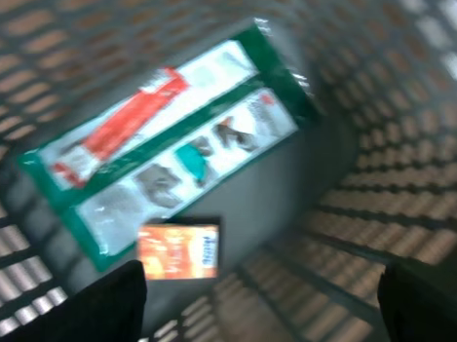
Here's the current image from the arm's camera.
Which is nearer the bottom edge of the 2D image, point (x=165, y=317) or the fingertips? point (x=165, y=317)
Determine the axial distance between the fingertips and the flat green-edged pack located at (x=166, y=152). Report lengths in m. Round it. 0.24 metres
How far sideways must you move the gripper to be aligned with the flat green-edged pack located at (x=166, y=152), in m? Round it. 0.10 metres to the left
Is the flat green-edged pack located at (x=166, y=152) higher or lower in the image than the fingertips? higher
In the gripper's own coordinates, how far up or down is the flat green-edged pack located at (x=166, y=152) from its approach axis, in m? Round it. 0.06 metres down
